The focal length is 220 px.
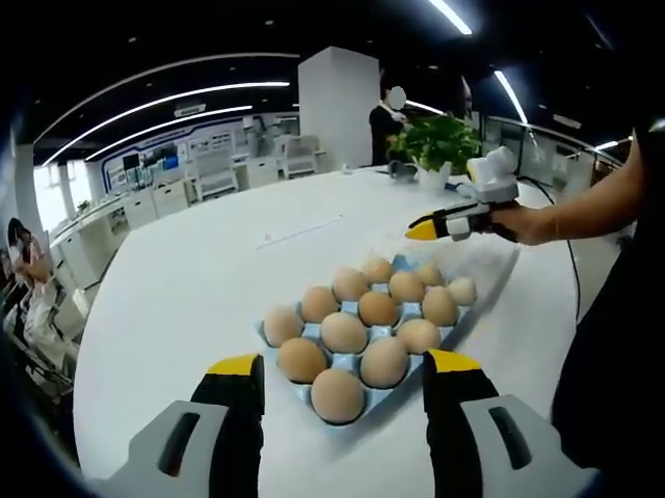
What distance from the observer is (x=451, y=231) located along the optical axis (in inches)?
11.08

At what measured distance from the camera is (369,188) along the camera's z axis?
0.844 m

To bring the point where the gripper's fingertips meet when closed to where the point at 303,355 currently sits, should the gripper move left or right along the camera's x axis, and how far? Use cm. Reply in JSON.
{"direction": "left", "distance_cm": 2.8}

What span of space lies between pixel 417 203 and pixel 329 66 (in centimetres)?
318.2

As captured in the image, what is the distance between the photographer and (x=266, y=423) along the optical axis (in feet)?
0.488

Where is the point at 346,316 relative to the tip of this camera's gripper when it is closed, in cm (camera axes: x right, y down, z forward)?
(0.9, 1.1, 7.9)

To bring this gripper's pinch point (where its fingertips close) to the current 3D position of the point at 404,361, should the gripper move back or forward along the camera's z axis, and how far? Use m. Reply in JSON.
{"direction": "forward", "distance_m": 0.040}

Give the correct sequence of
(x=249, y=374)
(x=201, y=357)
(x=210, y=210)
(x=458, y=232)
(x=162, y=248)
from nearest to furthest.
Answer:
(x=249, y=374)
(x=201, y=357)
(x=458, y=232)
(x=162, y=248)
(x=210, y=210)

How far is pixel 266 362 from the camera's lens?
0.695 ft

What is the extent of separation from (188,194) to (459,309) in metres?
2.670

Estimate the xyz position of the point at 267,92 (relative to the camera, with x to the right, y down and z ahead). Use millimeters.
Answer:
(-2004, -4420, 4710)

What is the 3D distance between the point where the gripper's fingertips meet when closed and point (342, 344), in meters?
0.069

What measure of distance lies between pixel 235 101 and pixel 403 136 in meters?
6.132

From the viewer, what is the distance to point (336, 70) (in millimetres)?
2439

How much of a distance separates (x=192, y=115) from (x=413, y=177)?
6.419 metres

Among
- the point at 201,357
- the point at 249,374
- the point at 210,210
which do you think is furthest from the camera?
the point at 210,210

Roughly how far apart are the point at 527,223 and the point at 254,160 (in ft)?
9.232

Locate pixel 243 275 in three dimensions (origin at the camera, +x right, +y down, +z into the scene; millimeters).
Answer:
(-168, 41, 359)

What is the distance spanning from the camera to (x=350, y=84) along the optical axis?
2.630 meters

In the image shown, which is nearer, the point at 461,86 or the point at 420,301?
the point at 420,301

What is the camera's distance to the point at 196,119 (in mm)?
4524

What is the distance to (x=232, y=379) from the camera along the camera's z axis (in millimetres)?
75

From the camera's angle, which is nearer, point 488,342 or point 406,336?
point 406,336

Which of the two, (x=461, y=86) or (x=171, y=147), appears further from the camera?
(x=171, y=147)

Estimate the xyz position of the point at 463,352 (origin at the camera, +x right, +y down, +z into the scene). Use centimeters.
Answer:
(14.3, 11.6, 20.7)

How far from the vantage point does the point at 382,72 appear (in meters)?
2.816

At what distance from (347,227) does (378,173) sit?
0.757 metres
